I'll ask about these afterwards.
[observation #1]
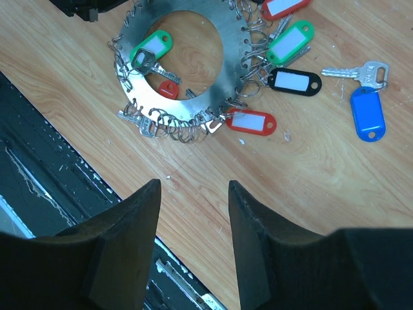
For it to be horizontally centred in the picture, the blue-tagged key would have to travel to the left.
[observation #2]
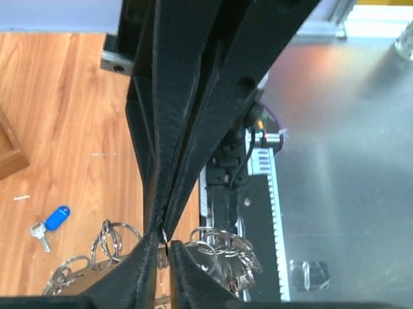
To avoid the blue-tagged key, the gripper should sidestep right.
